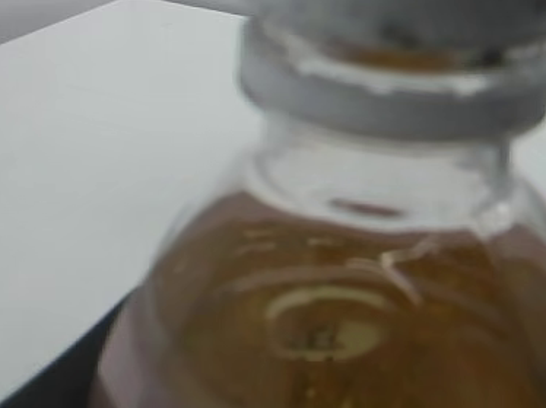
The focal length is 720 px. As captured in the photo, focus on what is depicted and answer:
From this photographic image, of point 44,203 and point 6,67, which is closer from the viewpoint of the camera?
point 44,203

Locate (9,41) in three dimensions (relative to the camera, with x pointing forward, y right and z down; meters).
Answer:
(0.667, -0.238, -0.149)

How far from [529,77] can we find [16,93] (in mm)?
414

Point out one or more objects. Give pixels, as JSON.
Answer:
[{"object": "bottle shoulder", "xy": [365, 356]}]

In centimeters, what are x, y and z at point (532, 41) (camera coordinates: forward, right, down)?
(61.6, 23.1, -14.4)

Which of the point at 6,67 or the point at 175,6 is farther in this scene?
the point at 175,6

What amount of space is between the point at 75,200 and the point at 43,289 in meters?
0.078

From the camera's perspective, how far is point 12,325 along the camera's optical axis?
1.086 feet

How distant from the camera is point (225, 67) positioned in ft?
1.960

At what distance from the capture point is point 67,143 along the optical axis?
18.66 inches

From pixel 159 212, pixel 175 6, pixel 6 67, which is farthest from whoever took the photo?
pixel 175 6

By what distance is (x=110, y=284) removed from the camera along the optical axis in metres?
0.356

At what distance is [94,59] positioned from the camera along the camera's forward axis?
599 mm

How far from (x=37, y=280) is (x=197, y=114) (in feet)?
0.649

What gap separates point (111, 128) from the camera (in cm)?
49.4

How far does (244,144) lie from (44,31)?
27.8 centimetres

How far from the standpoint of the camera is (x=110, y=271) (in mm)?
365

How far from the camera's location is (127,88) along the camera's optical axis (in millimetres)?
554
